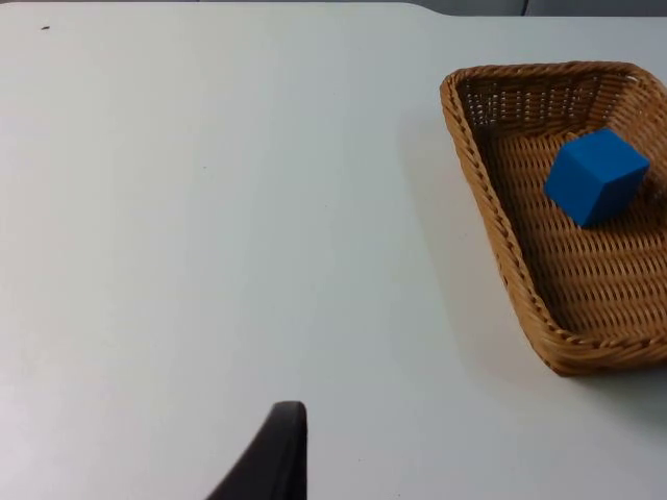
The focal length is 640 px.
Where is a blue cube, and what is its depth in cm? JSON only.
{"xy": [594, 175], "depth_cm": 48.8}
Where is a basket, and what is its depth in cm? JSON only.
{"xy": [500, 240], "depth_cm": 44.7}
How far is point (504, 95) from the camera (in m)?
0.575
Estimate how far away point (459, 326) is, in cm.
47.1
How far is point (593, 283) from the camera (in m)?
0.488
